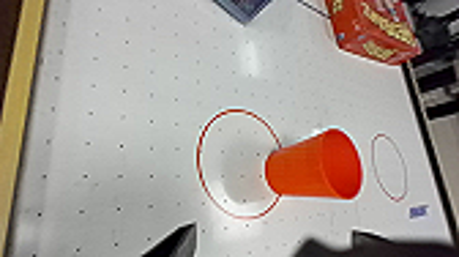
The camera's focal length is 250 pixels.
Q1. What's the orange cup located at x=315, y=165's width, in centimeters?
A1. 5.7 cm

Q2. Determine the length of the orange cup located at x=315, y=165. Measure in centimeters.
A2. 10.0 cm

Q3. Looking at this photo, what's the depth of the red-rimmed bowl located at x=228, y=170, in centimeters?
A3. 26.7 cm

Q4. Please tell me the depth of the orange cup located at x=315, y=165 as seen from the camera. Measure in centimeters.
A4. 23.1 cm

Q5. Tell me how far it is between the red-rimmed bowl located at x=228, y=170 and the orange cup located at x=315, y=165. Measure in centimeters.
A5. 9.0 cm

